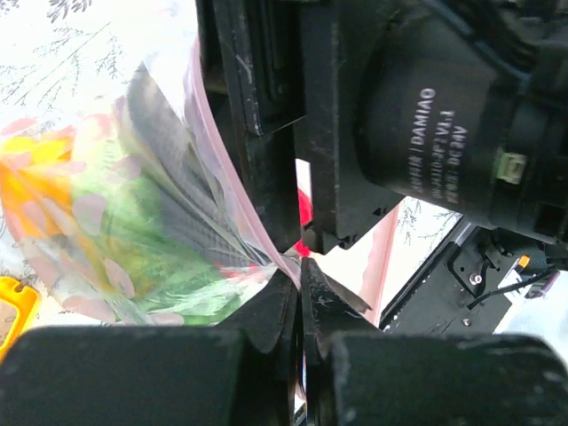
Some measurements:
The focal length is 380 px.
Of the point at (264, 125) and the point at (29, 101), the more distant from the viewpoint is the point at (29, 101).
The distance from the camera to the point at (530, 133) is 7.8 centimetres.
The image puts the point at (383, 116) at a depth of 9.8 centimetres.
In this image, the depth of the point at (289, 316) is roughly 8.8 centimetres.
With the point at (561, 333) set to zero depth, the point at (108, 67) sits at -11.7 centimetres.
